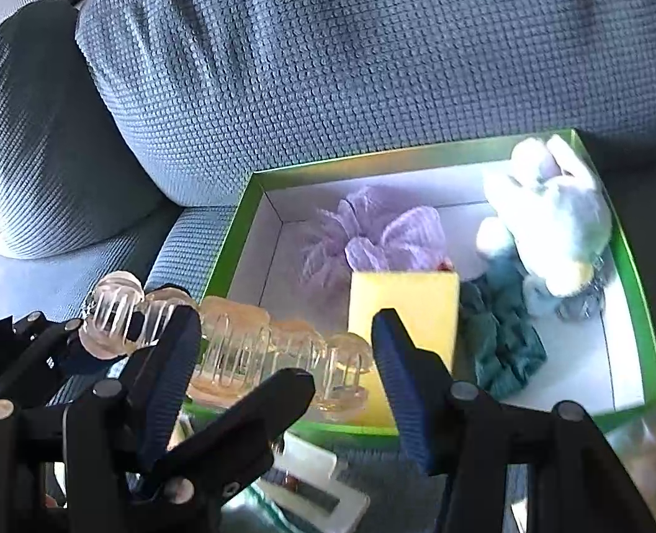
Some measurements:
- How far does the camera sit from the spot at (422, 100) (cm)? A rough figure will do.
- Somewhere near 24 cm.
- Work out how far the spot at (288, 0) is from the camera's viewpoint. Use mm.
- Depth: 216 mm.
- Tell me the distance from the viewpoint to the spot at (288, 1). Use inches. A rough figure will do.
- Close to 9 in.
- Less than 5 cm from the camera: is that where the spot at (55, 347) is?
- No
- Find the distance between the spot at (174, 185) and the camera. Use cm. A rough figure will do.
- It's roughly 38 cm from the lens.
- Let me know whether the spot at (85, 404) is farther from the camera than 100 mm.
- No
